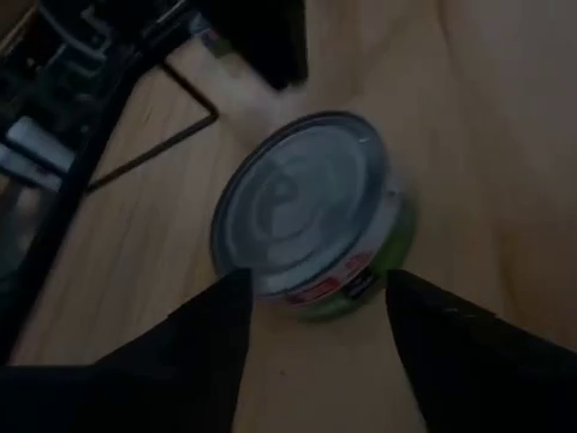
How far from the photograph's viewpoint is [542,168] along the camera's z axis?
0.134 m

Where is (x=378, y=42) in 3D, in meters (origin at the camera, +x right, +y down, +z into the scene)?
(0.054, -0.105, 0.235)

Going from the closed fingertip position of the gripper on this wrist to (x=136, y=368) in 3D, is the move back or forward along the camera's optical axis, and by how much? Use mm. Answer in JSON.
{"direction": "back", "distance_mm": 55}

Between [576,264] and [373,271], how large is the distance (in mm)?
63

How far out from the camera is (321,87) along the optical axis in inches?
9.76

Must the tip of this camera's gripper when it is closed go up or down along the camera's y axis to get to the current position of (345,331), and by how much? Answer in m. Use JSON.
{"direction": "down", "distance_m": 0.024}

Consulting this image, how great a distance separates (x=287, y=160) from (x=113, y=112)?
0.403 meters

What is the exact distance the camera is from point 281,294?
14.2 cm

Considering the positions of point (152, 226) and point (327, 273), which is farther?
point (152, 226)

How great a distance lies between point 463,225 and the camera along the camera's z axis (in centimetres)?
14.2

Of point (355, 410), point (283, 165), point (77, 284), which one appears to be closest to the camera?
point (355, 410)

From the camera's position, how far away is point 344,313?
0.505 ft

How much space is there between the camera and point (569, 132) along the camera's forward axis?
13.6 cm

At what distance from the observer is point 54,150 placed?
9.546ft

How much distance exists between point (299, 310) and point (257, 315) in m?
0.030

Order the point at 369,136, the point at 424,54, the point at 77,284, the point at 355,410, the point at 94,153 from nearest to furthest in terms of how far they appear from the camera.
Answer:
the point at 355,410, the point at 369,136, the point at 424,54, the point at 77,284, the point at 94,153

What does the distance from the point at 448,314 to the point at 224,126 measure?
257 mm

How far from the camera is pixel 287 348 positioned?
6.36 inches

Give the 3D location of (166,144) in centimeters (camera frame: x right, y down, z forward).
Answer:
(-11.1, -6.5, 35.5)

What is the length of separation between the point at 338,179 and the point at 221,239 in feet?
0.193

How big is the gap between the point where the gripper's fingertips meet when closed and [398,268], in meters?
0.051

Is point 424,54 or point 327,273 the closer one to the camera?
point 327,273

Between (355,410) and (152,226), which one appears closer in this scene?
(355,410)

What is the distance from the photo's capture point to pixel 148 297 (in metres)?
0.245

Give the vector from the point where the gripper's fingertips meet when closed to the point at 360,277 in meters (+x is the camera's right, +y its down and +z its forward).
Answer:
(0.016, 0.003, 0.036)

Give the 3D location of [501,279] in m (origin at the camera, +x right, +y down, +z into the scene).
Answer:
(0.069, 0.020, 0.125)
